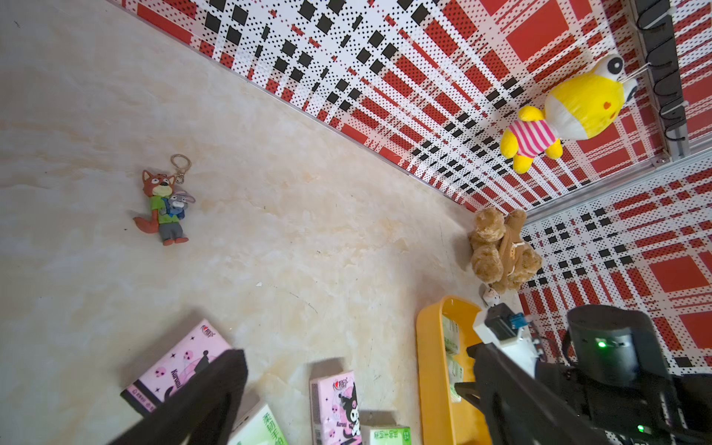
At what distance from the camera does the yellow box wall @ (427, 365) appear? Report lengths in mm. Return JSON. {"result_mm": 397}
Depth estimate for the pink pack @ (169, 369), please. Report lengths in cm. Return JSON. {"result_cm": 21.3}
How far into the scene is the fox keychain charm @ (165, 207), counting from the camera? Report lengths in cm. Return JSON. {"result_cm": 26.5}
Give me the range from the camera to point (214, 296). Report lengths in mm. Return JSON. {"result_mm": 278}
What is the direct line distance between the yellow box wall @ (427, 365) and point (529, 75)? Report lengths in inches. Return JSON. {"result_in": 20.8}
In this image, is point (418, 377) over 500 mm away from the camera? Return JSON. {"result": false}
